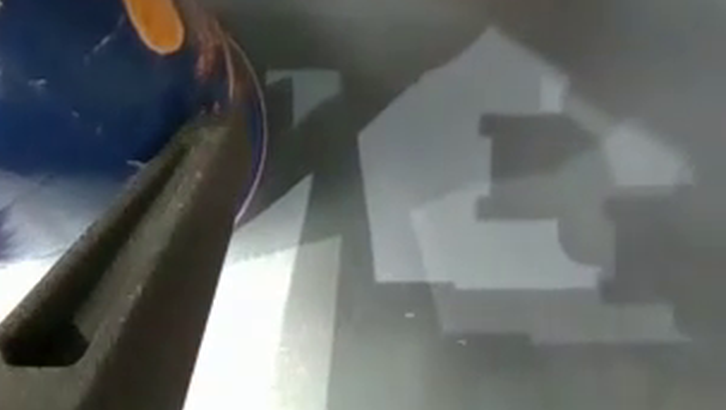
### In this picture, how far from the camera is the spot at 566,85? Report lengths in cm. A rough figure will do.
19

### Tell me how far into the scene the spot at 456,92 sits, measured from the camera. Report lengths in cm. A rough figure will do.
19

### Work out how far the spot at 720,149 is from the camera's viewpoint. Report lengths in cm. A rough figure will do.
18

### From where this photo was taken, how far away is the spot at 303,37? Report lengths in cm. A rough figure will do.
19

### Is the spot at 200,142 less than 5 cm out from the lens? Write 1 for yes and 0 for no.
0

### What distance separates the spot at 600,238 from the spot at 303,37? Report lengths in cm. A rough figure will do.
9

